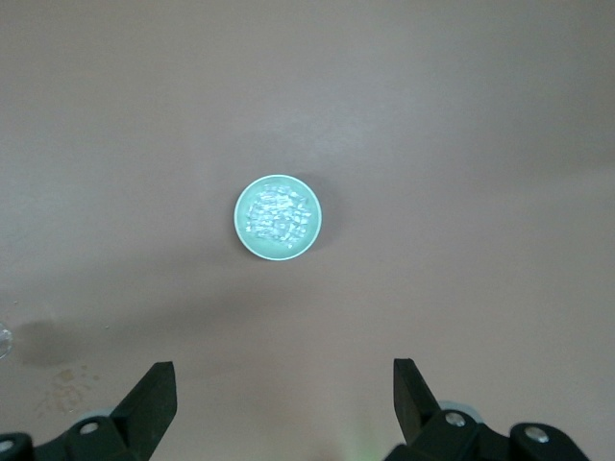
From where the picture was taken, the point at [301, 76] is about 59.7cm away.
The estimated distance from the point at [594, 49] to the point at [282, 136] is 55.1cm.
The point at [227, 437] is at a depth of 67.7cm.
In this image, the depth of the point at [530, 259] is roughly 67.3cm.
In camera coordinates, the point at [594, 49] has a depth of 62.7cm.
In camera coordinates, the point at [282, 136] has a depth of 60.9cm.
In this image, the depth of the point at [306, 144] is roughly 61.4cm.
